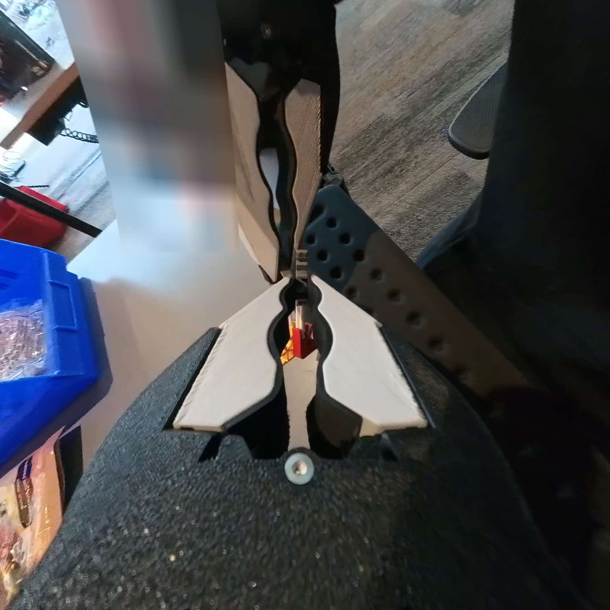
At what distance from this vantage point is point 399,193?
3.336 feet

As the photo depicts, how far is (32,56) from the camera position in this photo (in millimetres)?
930

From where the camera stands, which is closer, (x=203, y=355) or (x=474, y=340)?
(x=203, y=355)

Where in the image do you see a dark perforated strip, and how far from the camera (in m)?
(379,280), 0.195 m

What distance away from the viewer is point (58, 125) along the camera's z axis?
1086mm

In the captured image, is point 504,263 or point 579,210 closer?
point 579,210

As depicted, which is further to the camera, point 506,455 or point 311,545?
point 506,455

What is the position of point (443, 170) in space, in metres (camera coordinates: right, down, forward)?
(0.528, -0.514, 0.976)

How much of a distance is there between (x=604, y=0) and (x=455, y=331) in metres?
0.15

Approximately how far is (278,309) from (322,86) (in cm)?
11.9

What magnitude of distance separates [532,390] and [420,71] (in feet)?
4.98

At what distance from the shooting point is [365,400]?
6.9cm

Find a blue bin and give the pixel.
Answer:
(39,330)

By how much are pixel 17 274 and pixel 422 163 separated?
3.949 ft

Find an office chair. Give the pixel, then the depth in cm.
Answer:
(478,115), 31.4 cm

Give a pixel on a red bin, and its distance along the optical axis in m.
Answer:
[26,218], 1.808 m

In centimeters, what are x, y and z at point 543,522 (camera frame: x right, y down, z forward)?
(12.0, 10.9, 12.8)

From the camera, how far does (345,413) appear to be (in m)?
0.07

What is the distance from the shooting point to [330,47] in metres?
0.13

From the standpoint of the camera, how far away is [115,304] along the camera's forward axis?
342 millimetres

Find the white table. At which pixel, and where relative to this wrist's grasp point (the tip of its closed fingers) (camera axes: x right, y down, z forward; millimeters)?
(165, 313), offset (-164, 26, 149)

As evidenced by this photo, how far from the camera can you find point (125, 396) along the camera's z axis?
0.29 metres
